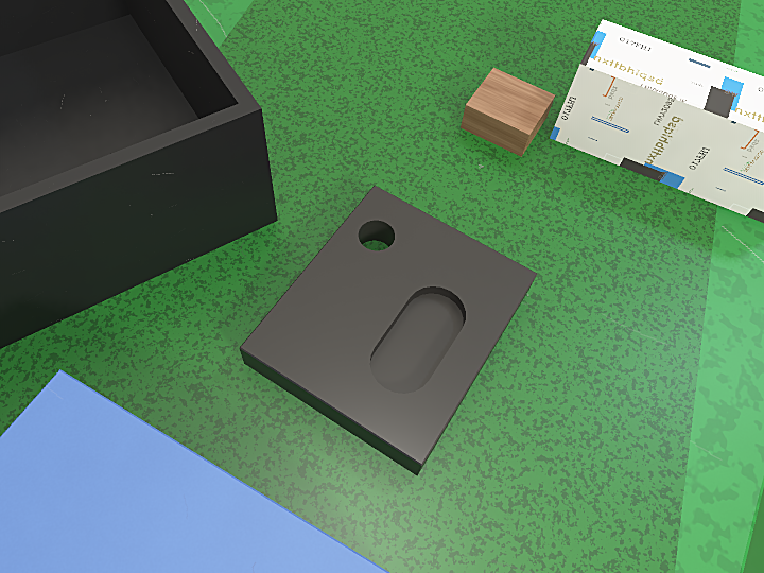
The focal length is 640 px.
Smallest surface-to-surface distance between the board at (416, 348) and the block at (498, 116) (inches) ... 2.7
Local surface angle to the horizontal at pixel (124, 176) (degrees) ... 90
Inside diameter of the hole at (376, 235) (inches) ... 0.6
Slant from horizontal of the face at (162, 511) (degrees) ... 0
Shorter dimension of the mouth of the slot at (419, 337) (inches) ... 1.0
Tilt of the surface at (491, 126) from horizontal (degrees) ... 90
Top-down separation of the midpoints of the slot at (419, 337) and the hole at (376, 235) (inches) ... 2.0
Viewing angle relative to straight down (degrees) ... 30
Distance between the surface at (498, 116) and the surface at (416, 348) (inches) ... 5.2
